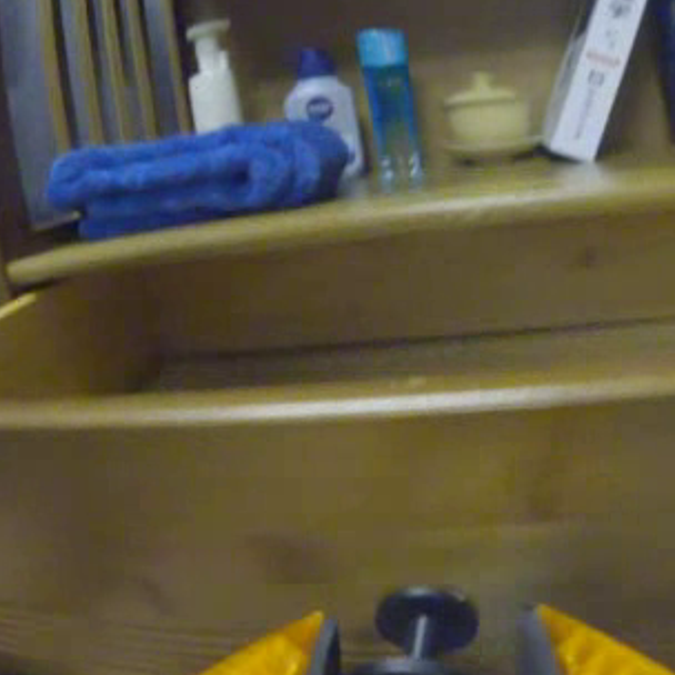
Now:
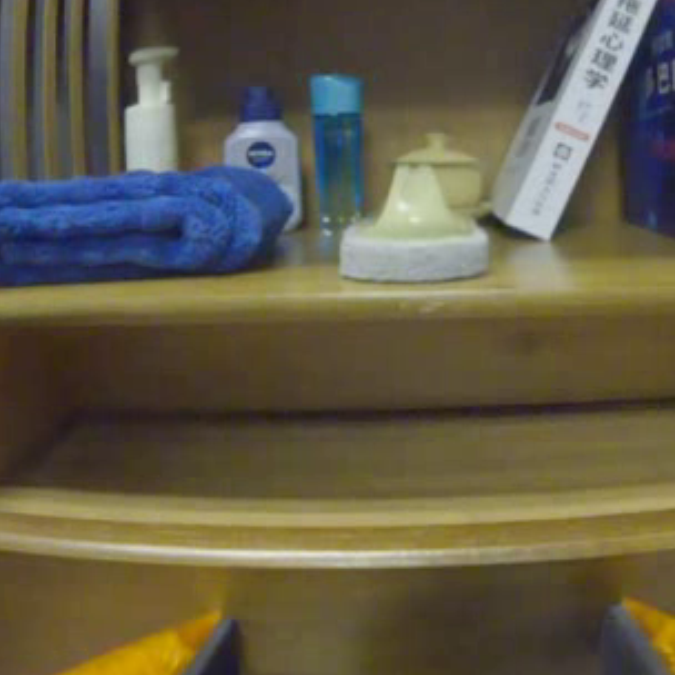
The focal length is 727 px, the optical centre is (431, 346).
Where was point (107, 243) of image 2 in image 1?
[183, 191]
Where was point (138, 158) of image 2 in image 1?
[206, 121]
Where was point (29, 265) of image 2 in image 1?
[114, 219]
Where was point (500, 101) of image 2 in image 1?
[540, 43]
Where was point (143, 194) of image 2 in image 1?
[209, 145]
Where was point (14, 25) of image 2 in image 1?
[75, 14]
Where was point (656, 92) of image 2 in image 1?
out of view
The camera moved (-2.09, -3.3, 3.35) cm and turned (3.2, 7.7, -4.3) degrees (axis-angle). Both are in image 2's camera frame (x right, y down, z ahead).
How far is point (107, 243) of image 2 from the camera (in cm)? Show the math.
In image 1: (183, 191)
Lens distortion: too large to triangulate
Estimated depth ≈ 36.4 cm
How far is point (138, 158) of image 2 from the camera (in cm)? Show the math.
In image 1: (206, 121)
Lens distortion: too large to triangulate
Estimated depth ≈ 55.0 cm
